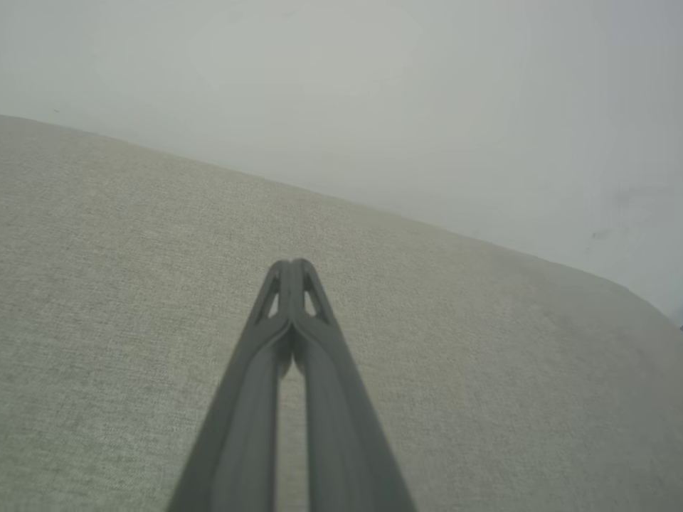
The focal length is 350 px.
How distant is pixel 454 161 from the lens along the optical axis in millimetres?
678

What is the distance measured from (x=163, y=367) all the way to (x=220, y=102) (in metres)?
0.51

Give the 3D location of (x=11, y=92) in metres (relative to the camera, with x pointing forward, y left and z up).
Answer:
(0.513, 0.558, 0.278)

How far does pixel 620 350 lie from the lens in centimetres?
40.2

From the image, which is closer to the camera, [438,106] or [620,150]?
[438,106]

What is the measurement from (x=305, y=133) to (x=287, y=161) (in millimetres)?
61

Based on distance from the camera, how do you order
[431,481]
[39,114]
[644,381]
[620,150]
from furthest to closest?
[620,150], [39,114], [644,381], [431,481]

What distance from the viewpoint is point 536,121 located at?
649mm

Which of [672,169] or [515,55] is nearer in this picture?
[515,55]

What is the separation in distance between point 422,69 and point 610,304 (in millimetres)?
450

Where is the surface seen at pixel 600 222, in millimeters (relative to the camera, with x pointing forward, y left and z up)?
(809, -573, 74)

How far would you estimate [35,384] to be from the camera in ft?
0.51

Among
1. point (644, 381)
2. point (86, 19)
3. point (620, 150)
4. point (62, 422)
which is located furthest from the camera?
point (620, 150)

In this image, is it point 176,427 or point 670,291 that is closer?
point 176,427

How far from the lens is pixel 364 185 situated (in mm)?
684

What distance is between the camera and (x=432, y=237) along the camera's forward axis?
46.3 centimetres

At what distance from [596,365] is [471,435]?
7.91 inches

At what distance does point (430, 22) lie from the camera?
536 mm

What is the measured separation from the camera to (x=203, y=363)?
0.20 metres

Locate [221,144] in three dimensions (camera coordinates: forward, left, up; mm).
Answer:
(606, 216, 203)

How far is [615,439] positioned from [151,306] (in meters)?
0.36

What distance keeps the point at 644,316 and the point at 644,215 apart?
1.357 ft

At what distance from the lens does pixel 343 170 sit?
661 millimetres
